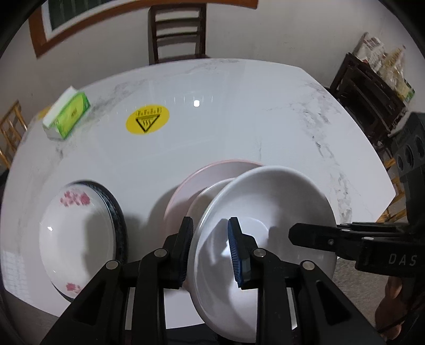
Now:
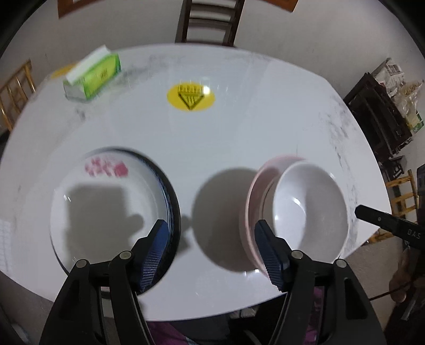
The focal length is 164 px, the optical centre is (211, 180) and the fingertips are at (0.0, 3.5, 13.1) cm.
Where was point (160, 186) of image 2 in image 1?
[107, 210]
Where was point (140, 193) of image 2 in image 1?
[100, 217]
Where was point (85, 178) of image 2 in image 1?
[62, 209]
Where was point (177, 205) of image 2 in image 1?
[124, 225]
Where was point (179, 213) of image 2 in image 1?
[126, 232]
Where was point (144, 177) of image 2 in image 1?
[100, 203]
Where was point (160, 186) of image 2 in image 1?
[108, 210]
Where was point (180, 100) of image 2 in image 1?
[137, 125]
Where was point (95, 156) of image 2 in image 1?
[65, 190]
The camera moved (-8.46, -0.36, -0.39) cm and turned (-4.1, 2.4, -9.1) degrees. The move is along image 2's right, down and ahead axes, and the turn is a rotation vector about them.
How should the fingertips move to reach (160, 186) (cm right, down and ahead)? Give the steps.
Same point in image 1: (107, 210)
Lens distortion: too large to triangulate
Depth by eye ≈ 17.6 cm
Right of the camera ≈ -5.8 cm
Down from the camera ≈ 0.6 cm
Offset = (right, down, depth) − fingertips = (-5.8, 0.6, 17.6) − (0.0, 3.5, 13.1) = (-5.8, -2.9, 4.5) cm
If I closed now, would that point be between the fingertips? no
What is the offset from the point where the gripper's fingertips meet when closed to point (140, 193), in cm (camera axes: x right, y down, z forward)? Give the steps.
Same point in image 1: (100, 217)
Lens distortion: too large to triangulate
Depth by eye ≈ 19.7 cm
Right of the camera ≈ -9.2 cm
Down from the camera ≈ 1.7 cm
Offset = (right, down, depth) − fingertips = (-9.2, 1.7, 19.7) − (0.0, 3.5, 13.1) = (-9.2, -1.8, 6.6) cm
If I closed now, would that point be between the fingertips? no
